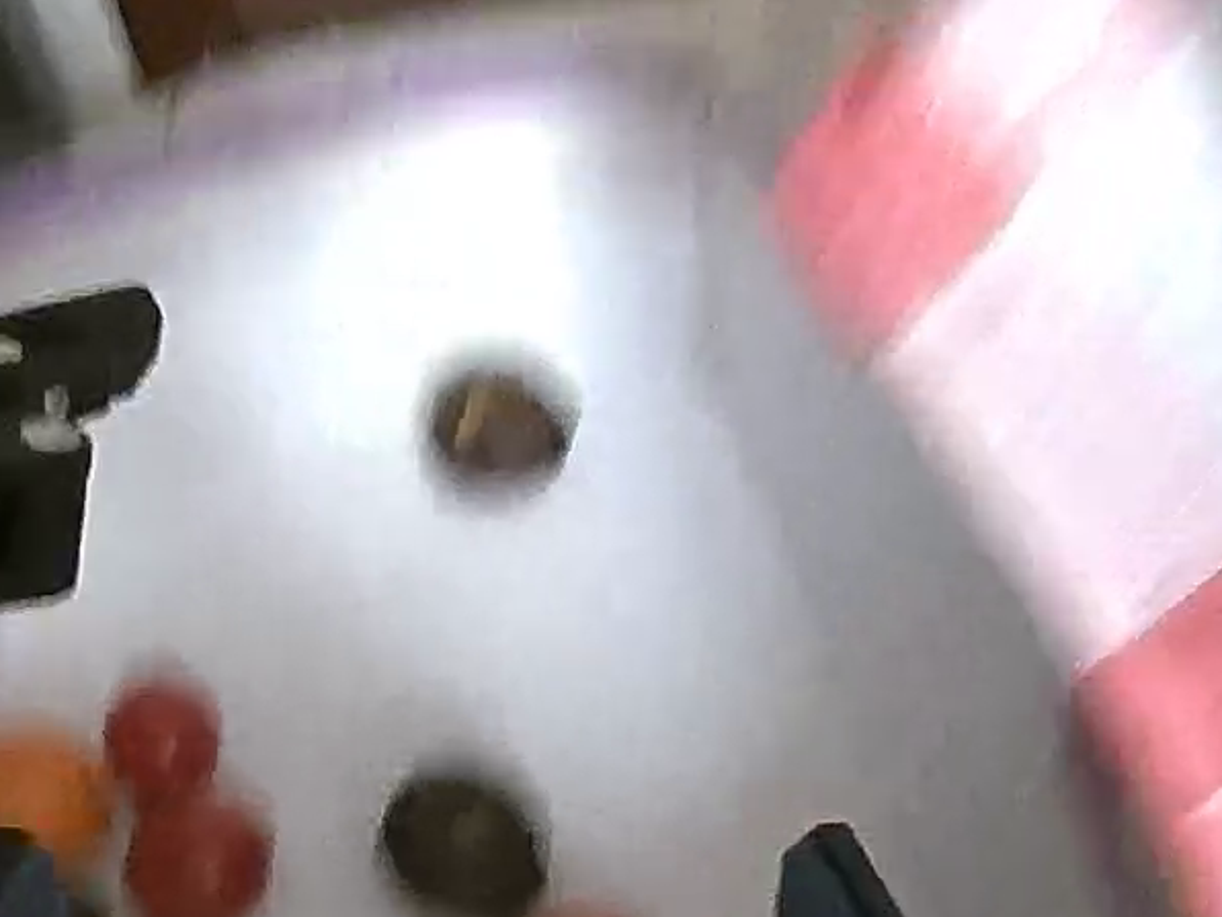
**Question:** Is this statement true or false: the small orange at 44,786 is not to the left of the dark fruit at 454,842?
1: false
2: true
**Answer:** 1: false

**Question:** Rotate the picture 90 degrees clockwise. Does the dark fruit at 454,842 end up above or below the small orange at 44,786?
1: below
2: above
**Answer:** 1: below

